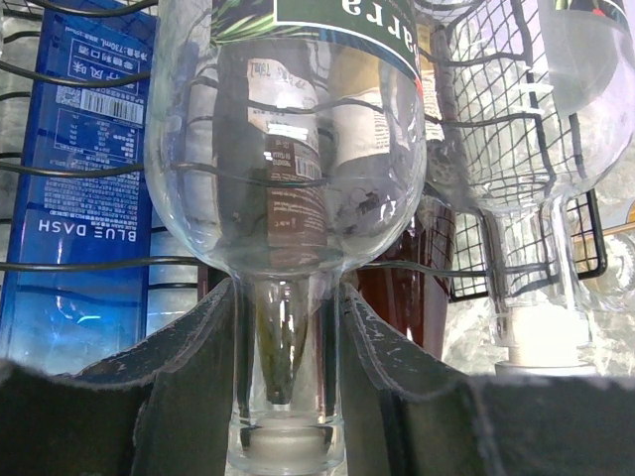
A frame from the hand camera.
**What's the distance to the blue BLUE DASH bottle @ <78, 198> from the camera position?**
Approx. 198 mm.

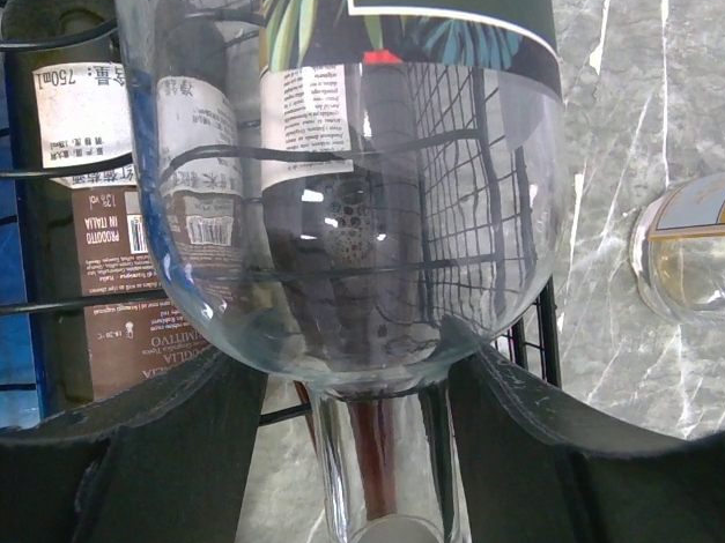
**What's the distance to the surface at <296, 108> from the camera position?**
Approx. 87 mm.

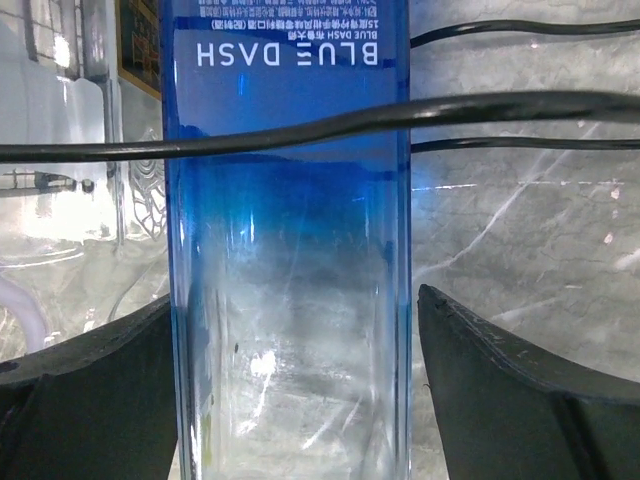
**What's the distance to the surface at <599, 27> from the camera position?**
Approx. 141 mm.

